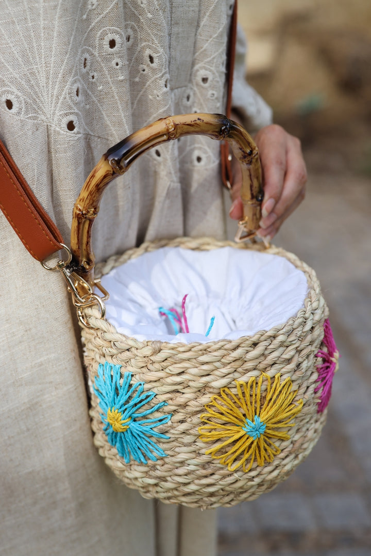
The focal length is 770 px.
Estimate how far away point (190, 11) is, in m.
0.636
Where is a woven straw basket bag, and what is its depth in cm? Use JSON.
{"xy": [202, 383], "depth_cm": 56.1}
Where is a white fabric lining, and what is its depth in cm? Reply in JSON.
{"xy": [208, 294], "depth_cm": 70.9}
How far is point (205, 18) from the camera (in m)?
0.647
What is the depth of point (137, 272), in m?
0.695
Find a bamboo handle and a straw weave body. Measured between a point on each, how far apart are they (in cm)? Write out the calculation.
Bamboo handle: at (144, 143), depth ≈ 56.0 cm
Straw weave body: at (204, 382), depth ≈ 56.1 cm
Gap in the image plane ≈ 18.0 cm
Depth gap = 56.1 − 56.0 = 0.1 cm
Distance = √(gap in the image plane² + depth gap²) = √(18.0² + 0.1²) = 18.0 cm
